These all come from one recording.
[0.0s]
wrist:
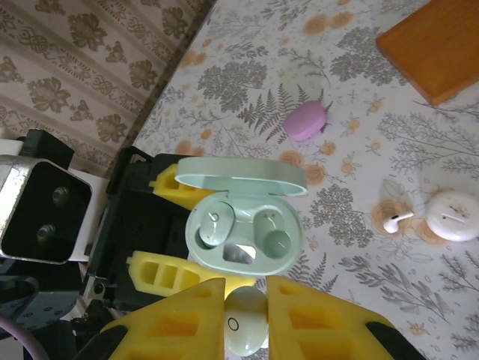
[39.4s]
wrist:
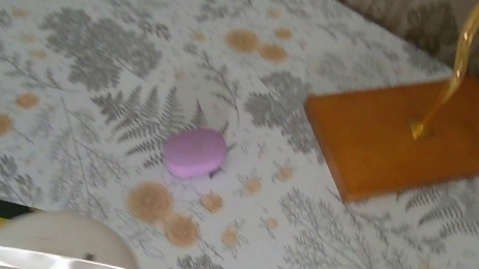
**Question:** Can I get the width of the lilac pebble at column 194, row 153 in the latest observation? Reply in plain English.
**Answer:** Probably around 5.9 centimeters.

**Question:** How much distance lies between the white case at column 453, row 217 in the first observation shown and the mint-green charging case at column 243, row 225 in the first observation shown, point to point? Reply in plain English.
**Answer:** approx 23.9 centimeters

